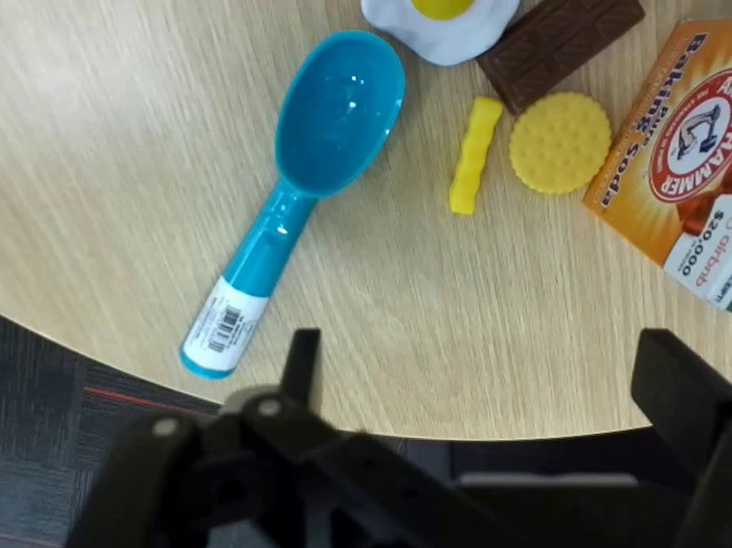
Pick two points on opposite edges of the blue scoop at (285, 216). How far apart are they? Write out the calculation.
Physical size ≈ 17.9 cm
Endpoints: (205, 378), (376, 35)
Size in the image = √((376 - 205)² + (378 - 35)²) = 383 px
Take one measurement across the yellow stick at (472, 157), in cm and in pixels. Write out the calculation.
Physical size ≈ 5.4 cm
Endpoints: (457, 213), (490, 97)
Size in the image = √((490 - 457)² + (213 - 97)²) = 121 px
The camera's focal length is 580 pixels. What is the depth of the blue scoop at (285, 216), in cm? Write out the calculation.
Depth = focal length · physical size / size in the image = 580 · 17.9 / 383 = 27.1 cm
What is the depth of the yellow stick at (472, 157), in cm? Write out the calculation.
Depth = focal length · physical size / size in the image = 580 · 5.4 / 121 = 25.9 cm
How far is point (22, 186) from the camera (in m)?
0.278
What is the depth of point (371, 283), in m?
0.302
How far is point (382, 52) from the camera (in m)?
0.233
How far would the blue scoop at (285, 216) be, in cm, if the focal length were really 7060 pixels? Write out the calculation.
Depth = focal length · physical size / size in the image = 7060 · 17.9 / 383 = 330.0 cm
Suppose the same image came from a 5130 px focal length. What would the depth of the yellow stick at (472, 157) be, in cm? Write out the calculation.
Depth = focal length · physical size / size in the image = 5130 · 5.4 / 121 = 228.9 cm
